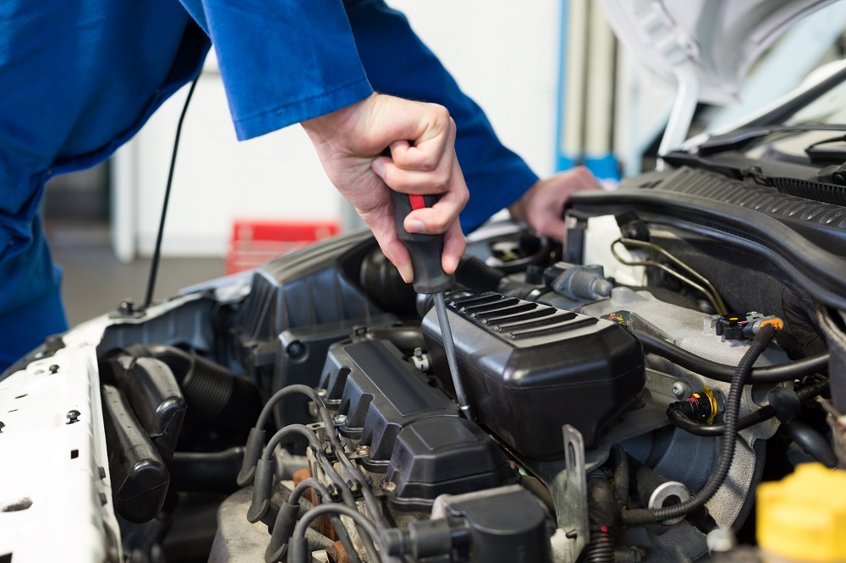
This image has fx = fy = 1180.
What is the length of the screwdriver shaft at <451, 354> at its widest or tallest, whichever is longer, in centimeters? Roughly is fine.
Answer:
around 12 cm
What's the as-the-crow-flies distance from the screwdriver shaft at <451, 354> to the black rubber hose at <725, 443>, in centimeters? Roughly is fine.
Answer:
around 25 cm
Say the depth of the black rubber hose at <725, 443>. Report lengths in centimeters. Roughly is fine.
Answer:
around 96 cm
